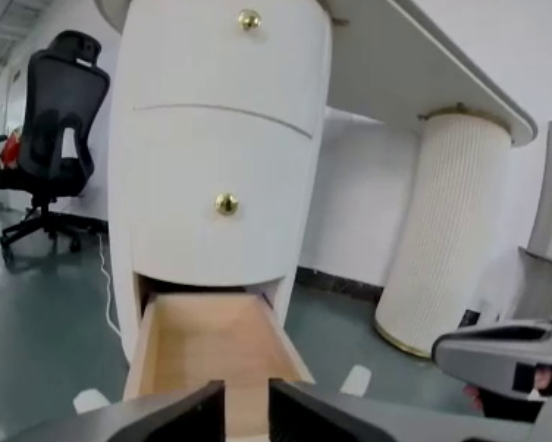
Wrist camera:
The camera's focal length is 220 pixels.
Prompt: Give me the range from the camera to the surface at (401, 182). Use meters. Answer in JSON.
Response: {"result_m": 0.863}

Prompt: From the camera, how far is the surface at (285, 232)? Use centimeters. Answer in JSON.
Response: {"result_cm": 33.9}

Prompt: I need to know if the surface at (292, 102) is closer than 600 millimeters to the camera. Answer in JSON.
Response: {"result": true}

